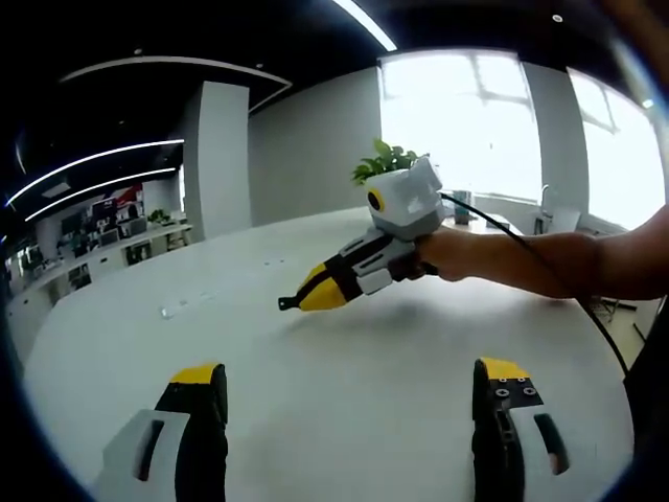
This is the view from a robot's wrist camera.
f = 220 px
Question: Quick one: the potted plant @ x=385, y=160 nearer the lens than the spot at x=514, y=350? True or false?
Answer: false

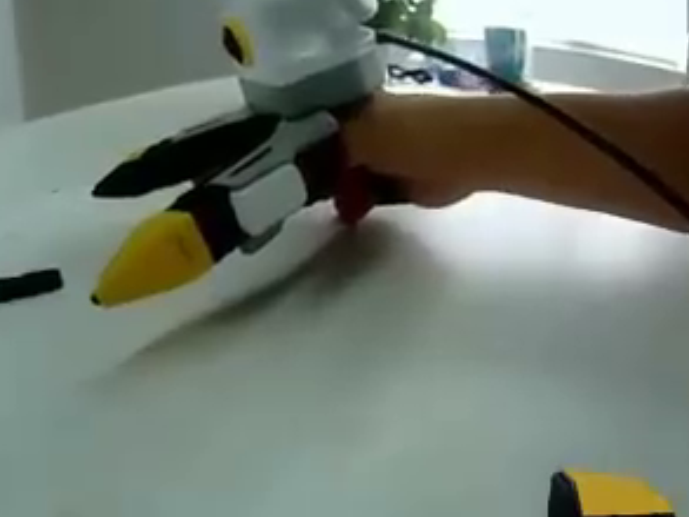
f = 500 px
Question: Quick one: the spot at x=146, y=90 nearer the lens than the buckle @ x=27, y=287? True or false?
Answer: false

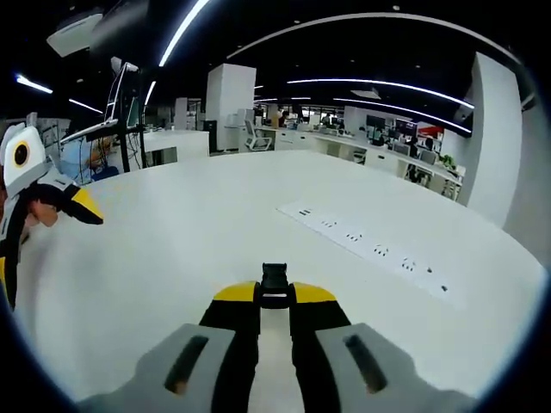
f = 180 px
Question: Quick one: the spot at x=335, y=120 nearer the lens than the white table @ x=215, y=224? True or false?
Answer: false

